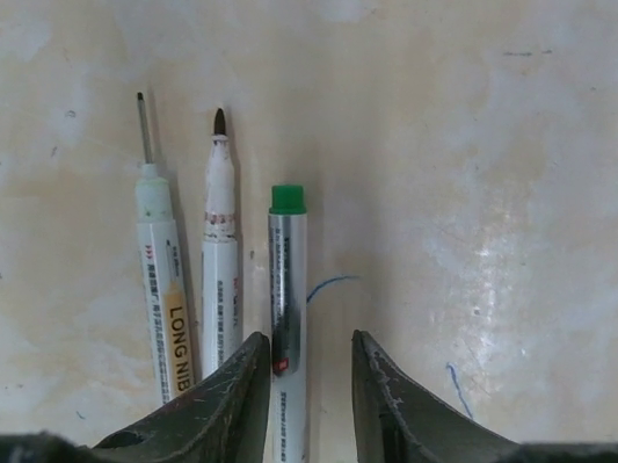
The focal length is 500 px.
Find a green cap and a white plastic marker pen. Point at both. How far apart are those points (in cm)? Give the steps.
Green cap: pixel (289, 193), depth ~ 14.0 cm
White plastic marker pen: pixel (169, 320), depth ~ 14.6 cm
Gap across the image ~ 5.1 cm
Depth gap = 14.6 - 14.0 = 0.6 cm
Distance = sqrt(gap across the image**2 + depth gap**2) = sqrt(5.1**2 + 0.6**2) = 5.1 cm
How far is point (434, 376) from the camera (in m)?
0.154
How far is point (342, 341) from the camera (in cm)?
15.4
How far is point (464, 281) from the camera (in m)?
0.147
